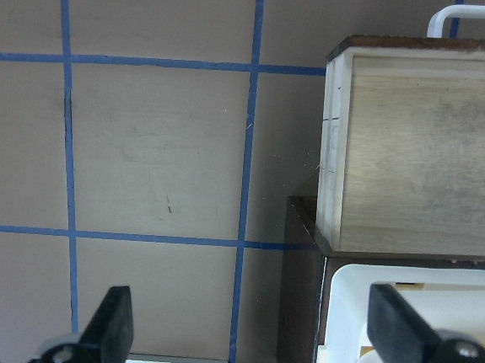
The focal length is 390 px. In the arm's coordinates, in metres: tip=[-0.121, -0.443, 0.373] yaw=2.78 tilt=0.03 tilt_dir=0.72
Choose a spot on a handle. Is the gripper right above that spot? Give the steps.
Handle: pixel (454, 11)
Spot straight below the gripper: (240, 158)
Offset right in the picture ≈ 0.184 m
Offset up in the picture ≈ 0.148 m
Picture right, in the arm's axes = (cos(yaw), sin(yaw)) = (cos(2.78), sin(2.78)) = (-0.935, 0.354)
Picture up, in the arm's axes = (-sin(yaw), cos(yaw)) = (-0.354, -0.935)
Move = offset right × picture right + offset up × picture up = 0.184 × (-0.935, 0.354) + 0.148 × (-0.354, -0.935) = (-0.224, -0.073) m
Goal = tip + move = (-0.121, -0.443) + (-0.224, -0.073) = (-0.345, -0.516) m
Distance to move = √((-0.224)² + (-0.073)²) = 0.236 m
Lined up (within 0.02 m)? 0.236 ≥ 0.02, so no
